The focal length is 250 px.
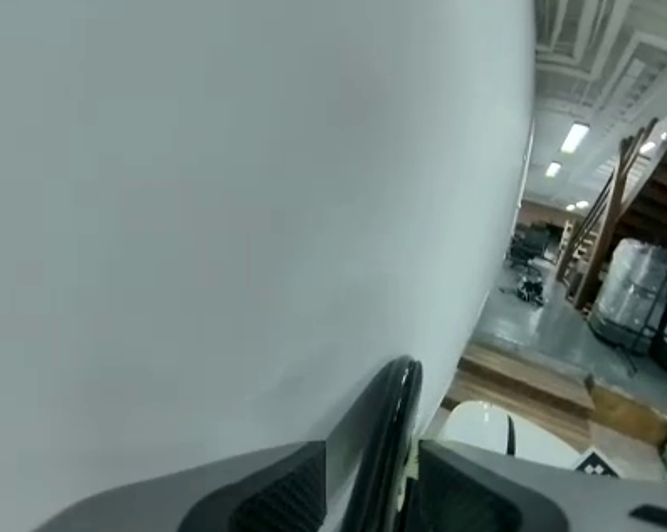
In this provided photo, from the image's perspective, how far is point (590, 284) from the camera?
7.816 feet

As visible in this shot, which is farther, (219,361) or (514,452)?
(514,452)

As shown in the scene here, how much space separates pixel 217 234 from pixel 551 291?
467.1cm

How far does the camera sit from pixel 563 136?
2900 millimetres

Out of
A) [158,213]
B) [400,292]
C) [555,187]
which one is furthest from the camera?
[555,187]

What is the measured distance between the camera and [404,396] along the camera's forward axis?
18.8cm

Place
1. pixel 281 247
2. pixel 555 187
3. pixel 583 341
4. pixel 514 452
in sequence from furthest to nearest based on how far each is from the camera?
pixel 555 187, pixel 583 341, pixel 514 452, pixel 281 247

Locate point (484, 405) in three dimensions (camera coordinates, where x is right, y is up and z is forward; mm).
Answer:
(537, -487, 713)

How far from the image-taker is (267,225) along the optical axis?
4.39 inches

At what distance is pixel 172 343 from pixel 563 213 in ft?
22.785

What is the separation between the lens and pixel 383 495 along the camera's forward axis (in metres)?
0.108

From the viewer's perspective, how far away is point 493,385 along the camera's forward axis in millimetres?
1403

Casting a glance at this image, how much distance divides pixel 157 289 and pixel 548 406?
2.045 meters

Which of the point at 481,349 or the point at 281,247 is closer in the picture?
the point at 281,247

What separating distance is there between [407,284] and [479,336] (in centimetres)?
196.2

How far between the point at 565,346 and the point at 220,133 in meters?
2.639

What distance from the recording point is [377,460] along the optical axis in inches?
5.12

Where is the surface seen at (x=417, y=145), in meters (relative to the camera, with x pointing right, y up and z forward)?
(0.069, 0.108, 0.210)

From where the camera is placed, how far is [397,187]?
7.83 inches

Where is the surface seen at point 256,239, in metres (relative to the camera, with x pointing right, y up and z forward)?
(-0.032, 0.012, 0.108)

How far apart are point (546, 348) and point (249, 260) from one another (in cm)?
238.1

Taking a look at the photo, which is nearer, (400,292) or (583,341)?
(400,292)

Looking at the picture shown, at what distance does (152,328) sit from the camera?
7.6 cm
